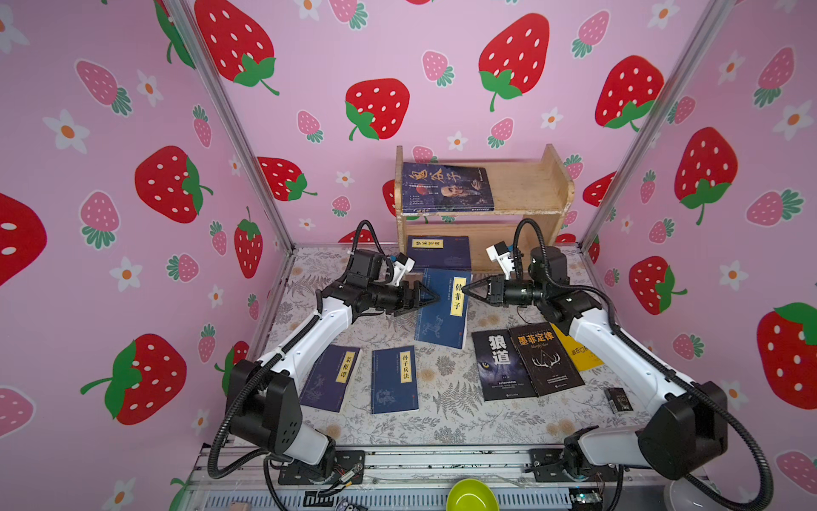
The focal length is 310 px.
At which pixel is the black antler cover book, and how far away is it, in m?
(548, 366), 0.900 m
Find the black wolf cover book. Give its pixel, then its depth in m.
(503, 374), 0.891 m
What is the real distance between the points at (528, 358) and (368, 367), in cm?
47.1
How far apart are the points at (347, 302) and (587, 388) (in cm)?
72.9
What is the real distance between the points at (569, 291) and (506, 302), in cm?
12.9
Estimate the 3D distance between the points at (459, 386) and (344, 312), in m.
0.47
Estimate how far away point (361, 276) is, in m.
0.66
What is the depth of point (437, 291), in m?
0.77
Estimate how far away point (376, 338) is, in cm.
98.4
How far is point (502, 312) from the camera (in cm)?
105.0
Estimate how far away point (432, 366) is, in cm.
92.2
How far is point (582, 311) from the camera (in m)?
0.56
